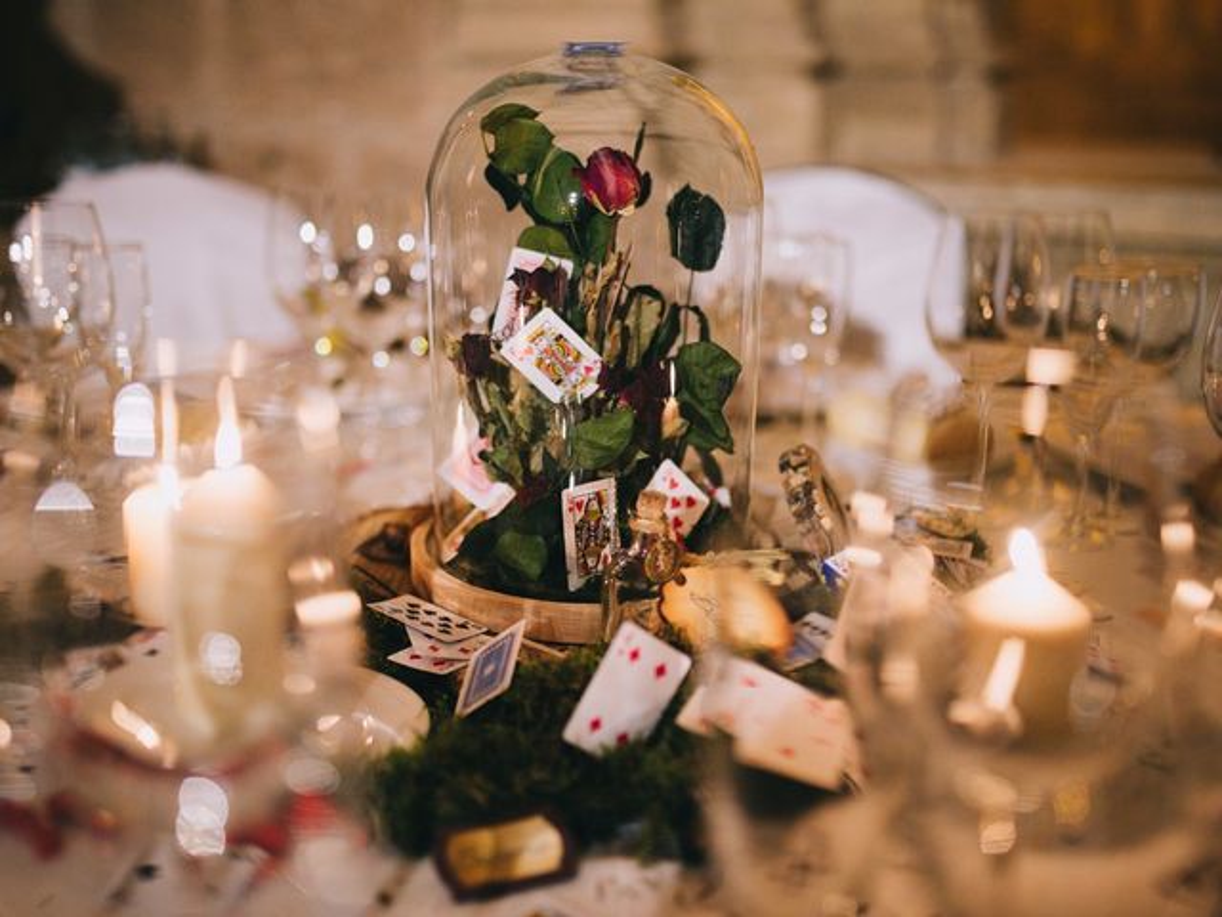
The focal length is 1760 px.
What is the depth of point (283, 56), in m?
2.878
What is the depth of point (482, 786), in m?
0.989
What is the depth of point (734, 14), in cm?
273.1
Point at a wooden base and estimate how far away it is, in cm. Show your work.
Pixel: (501, 602)
Endpoints: (413, 566), (600, 639)
Size in pixels = √((600 - 413)² + (639 - 566)²) = 201 px
True size ≈ 13.9 cm
Distance = focal length × true size / size in pixels = 1760 × 13.9 / 201 = 121.7 cm
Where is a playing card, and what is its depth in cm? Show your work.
Pixel: (627, 690)
Endpoints: (581, 747), (663, 642)
Size in pixels = √((663 - 581)² + (747 - 642)²) = 133 px
True size ≈ 7.9 cm
Distance = focal length × true size / size in pixels = 1760 × 7.9 / 133 = 104.5 cm
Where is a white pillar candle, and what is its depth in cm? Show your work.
Pixel: (228, 591)
Endpoints: (228, 381), (228, 736)
Size in pixels = 736 - 381 = 355 px
True size ≈ 20.5 cm
Distance = focal length × true size / size in pixels = 1760 × 20.5 / 355 = 101.6 cm
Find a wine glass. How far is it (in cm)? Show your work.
Pixel: (988, 308)
Endpoints: (972, 507), (995, 216)
Size in pixels = √((995 - 972)² + (507 - 216)²) = 292 px
True size ≈ 25.5 cm
Distance = focal length × true size / size in pixels = 1760 × 25.5 / 292 = 153.7 cm
